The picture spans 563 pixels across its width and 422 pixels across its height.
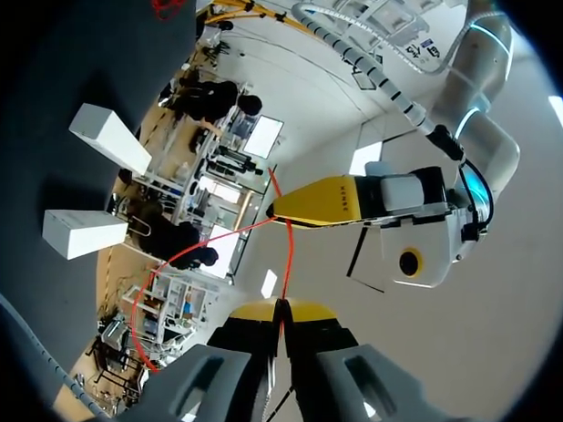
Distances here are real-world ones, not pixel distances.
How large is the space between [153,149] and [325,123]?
290.6cm

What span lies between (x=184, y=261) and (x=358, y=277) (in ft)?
5.68

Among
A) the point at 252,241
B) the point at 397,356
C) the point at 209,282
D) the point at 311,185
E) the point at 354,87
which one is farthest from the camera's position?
the point at 252,241

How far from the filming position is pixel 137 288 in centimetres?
249.6

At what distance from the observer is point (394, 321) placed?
3.943 ft

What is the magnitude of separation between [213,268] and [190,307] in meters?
3.04

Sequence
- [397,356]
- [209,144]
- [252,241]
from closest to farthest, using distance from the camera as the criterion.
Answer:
[397,356] < [209,144] < [252,241]

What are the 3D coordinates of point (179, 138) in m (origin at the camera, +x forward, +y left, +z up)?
(2.790, 1.734, 1.254)

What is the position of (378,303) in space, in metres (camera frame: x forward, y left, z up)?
(1.446, -0.888, -0.845)

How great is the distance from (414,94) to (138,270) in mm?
5096

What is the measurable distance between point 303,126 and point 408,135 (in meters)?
2.32

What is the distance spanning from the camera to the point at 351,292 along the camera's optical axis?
6.021 ft

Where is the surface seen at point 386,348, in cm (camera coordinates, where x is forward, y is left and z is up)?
(111.2, -87.8, -114.0)

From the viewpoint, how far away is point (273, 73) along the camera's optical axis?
2.38m

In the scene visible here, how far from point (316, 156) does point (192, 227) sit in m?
3.34

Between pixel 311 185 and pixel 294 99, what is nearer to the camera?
pixel 311 185

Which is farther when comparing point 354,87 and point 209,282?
point 209,282

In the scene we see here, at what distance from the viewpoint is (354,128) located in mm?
3035

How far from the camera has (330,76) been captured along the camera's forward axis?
2.07m

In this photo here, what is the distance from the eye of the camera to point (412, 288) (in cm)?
119.6

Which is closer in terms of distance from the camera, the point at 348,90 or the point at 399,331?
the point at 399,331

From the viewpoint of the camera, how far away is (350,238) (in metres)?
2.22

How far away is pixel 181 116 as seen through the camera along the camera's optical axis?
2213 mm
